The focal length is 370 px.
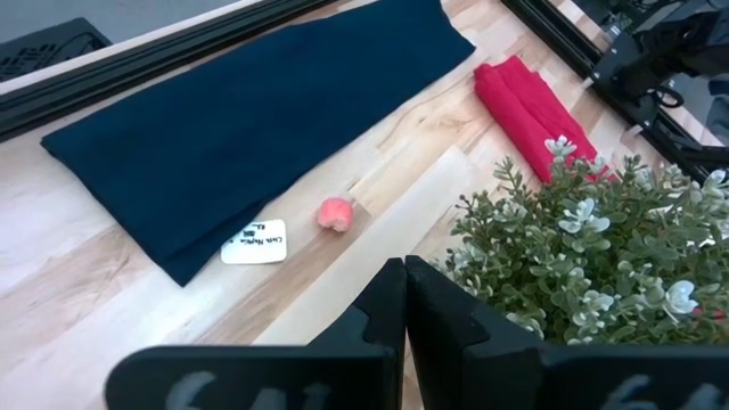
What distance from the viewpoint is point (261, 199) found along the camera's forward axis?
30.9 cm

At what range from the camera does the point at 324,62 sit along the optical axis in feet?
1.30

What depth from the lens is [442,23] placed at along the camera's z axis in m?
0.50

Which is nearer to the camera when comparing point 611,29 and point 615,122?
point 615,122

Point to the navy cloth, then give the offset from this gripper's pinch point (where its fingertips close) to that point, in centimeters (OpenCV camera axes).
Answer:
(263, 108), offset (-10.8, -11.3, 23.5)

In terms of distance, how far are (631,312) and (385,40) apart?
390mm

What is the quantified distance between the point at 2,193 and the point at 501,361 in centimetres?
32.9

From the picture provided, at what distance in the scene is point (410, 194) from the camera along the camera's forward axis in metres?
0.37

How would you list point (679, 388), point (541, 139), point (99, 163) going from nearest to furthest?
point (679, 388), point (99, 163), point (541, 139)

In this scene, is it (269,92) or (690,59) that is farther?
(690,59)

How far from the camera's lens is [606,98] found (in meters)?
0.60

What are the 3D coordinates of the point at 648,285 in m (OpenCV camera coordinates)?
(0.120, 0.033, 0.156)

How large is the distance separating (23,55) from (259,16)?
1.277 feet

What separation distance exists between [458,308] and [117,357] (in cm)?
24.9

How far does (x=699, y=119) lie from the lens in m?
0.67

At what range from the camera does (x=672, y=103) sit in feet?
1.95

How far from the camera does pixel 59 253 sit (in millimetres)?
243

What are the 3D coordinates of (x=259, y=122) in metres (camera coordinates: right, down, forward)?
(-0.100, -0.079, 0.337)
